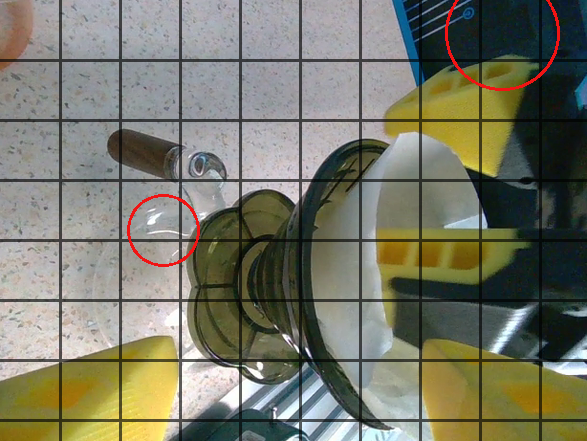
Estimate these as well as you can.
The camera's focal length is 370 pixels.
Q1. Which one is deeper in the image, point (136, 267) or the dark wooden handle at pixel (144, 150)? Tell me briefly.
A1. point (136, 267)

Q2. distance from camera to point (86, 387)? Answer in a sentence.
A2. That's 6.7 cm.

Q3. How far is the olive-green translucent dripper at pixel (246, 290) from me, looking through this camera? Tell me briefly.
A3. Close to 17.9 cm.

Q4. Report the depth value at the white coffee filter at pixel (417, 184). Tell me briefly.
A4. Around 14.2 cm.

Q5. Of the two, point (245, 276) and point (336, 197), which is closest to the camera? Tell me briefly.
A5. Looks like point (336, 197).

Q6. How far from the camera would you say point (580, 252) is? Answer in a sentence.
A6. The depth is 9.3 cm.

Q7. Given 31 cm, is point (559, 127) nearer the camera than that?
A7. yes

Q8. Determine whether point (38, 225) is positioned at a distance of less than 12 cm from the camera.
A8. no

